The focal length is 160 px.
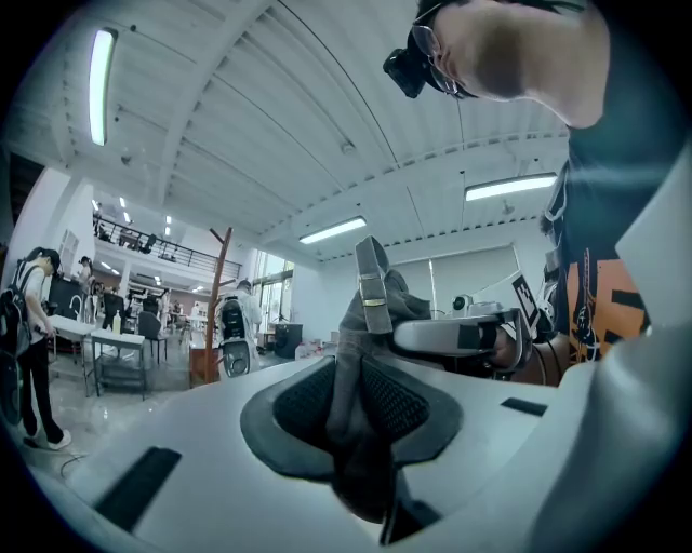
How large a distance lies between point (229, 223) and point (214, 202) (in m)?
0.614

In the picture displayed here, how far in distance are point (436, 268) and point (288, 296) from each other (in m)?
4.403

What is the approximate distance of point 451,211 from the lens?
231.8cm

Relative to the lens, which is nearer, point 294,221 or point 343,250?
point 294,221

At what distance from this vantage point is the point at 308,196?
2.157 m

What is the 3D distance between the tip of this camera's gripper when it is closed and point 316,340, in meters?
4.369

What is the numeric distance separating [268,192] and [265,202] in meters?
0.243

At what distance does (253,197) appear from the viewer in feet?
6.853

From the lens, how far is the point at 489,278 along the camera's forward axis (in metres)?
2.731

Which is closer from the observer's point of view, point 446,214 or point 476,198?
point 476,198

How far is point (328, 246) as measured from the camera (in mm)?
3827

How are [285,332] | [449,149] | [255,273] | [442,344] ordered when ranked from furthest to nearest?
[255,273] > [285,332] > [449,149] > [442,344]

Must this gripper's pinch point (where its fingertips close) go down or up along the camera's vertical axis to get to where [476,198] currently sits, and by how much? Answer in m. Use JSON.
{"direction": "up", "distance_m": 0.943}

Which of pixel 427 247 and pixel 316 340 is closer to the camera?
pixel 427 247

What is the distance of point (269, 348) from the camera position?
4.354m

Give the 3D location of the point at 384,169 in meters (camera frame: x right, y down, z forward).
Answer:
(0.439, -1.244, 1.678)

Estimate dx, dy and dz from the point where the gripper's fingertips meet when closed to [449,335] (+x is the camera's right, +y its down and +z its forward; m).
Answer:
(0.073, -0.006, 0.002)

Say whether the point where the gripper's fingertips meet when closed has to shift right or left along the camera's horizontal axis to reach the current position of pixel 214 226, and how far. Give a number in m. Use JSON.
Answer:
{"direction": "left", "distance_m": 2.408}

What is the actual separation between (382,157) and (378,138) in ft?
0.764

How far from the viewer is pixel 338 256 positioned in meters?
4.460

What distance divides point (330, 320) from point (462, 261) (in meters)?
3.486

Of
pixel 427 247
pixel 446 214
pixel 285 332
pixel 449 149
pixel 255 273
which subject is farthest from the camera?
pixel 255 273

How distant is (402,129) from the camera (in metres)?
1.179

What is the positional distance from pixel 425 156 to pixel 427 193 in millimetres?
634

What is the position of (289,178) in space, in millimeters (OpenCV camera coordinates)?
(-723, -1223, 1818)

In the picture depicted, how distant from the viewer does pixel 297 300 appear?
4.970m

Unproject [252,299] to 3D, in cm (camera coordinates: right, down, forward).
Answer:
(-112.7, 29.2, 178.6)
